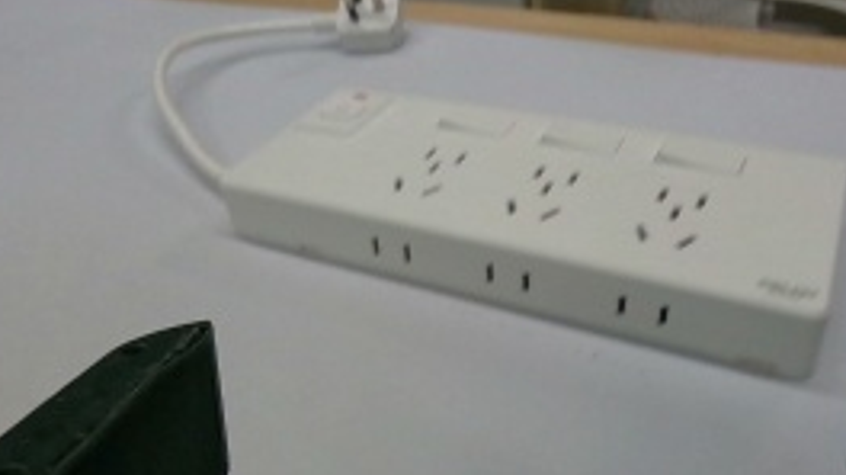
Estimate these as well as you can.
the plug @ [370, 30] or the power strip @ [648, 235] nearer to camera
power strip
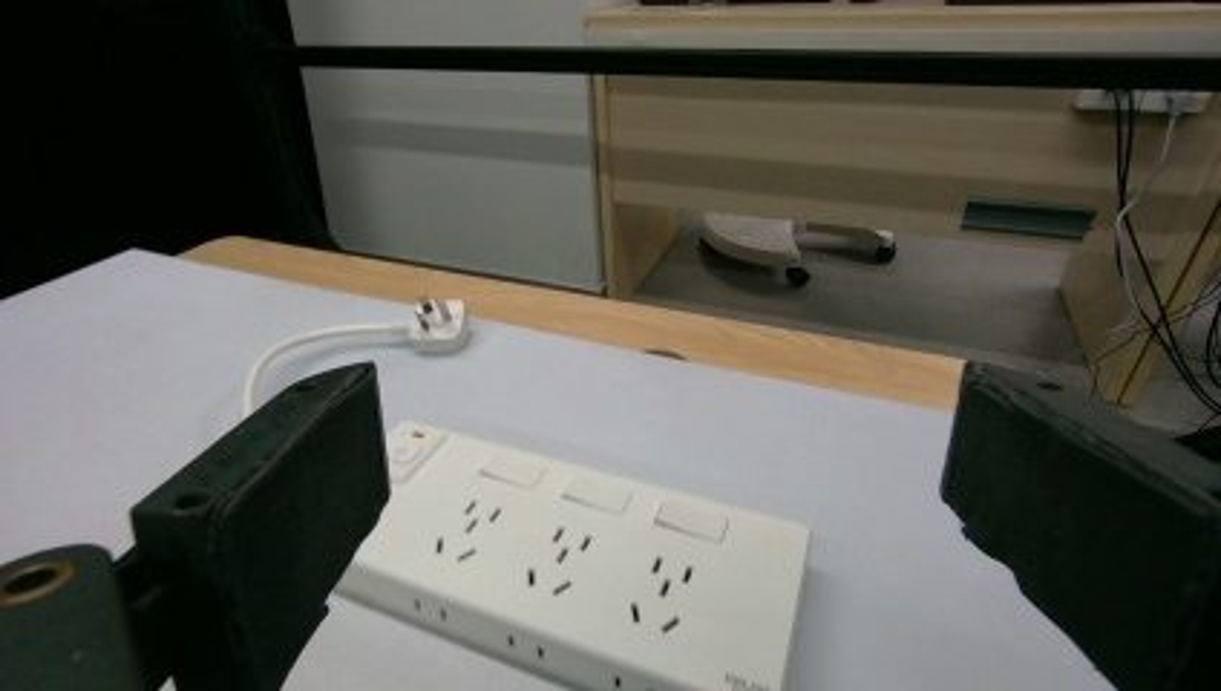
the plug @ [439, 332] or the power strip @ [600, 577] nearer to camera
power strip
